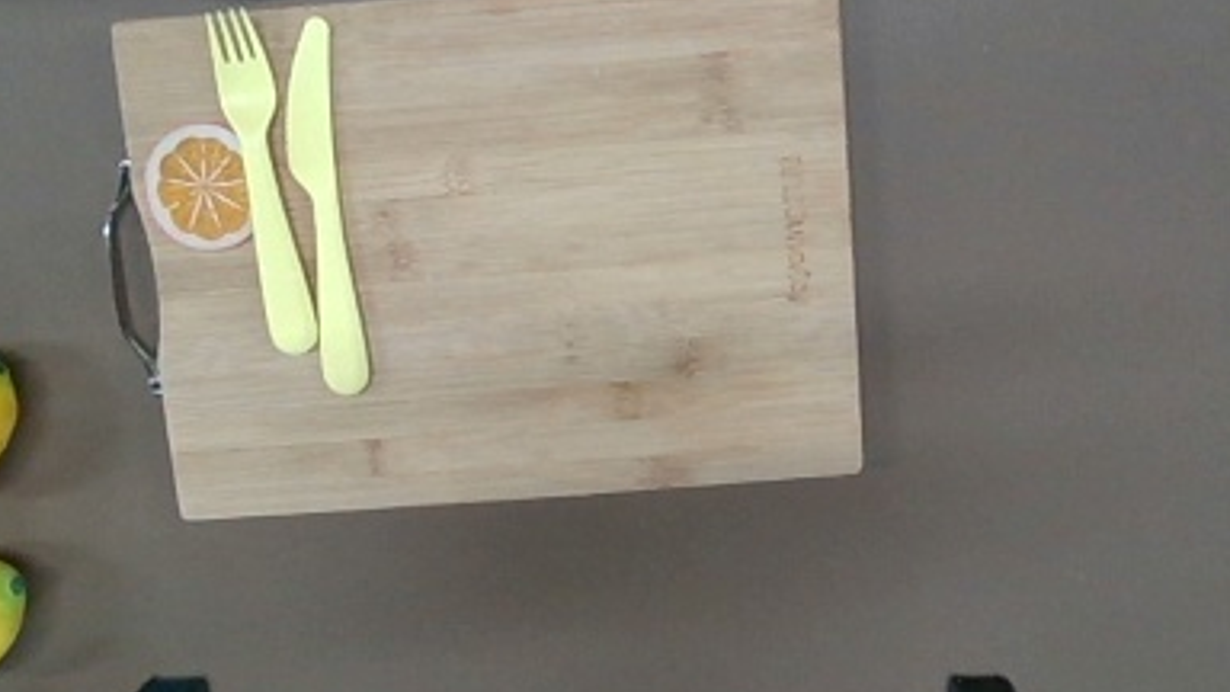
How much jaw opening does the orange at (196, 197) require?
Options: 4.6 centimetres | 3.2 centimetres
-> 4.6 centimetres
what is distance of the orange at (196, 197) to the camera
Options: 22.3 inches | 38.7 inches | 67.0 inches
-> 22.3 inches
